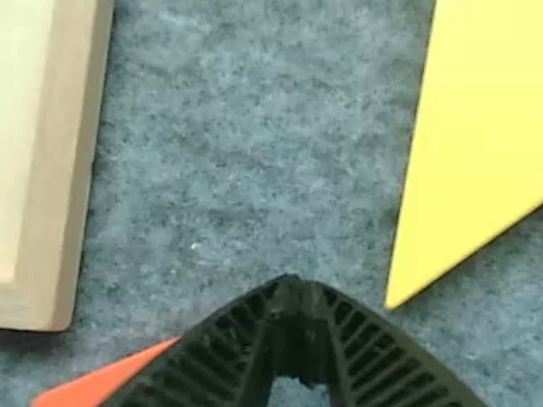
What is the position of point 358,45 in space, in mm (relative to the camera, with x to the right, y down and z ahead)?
(20, -36, 141)

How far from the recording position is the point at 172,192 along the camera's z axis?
0.473 feet

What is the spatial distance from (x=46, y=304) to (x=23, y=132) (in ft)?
0.13

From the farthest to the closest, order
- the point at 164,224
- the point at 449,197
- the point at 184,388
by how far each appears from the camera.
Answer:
1. the point at 164,224
2. the point at 449,197
3. the point at 184,388

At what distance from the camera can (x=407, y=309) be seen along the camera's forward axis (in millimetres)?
133

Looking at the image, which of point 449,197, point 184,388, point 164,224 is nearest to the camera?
point 184,388

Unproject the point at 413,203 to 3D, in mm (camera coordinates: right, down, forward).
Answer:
(28, 0, 125)

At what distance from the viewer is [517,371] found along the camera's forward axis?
0.13 m

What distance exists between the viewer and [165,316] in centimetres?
14.1

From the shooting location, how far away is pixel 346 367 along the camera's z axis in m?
0.10

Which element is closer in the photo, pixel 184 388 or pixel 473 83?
pixel 184 388

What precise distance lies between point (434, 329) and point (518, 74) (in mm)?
56

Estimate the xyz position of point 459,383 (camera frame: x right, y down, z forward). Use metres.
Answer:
(0.028, 0.027, 0.093)

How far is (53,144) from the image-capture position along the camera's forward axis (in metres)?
0.14

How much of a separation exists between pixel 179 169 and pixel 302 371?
0.179 ft

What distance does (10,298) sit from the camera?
0.453 feet

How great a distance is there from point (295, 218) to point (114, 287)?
0.139 ft

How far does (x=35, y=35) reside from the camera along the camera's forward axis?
15.2cm

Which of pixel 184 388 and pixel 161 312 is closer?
pixel 184 388

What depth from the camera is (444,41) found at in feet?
0.42

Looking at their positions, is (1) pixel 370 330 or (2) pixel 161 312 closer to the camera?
(1) pixel 370 330
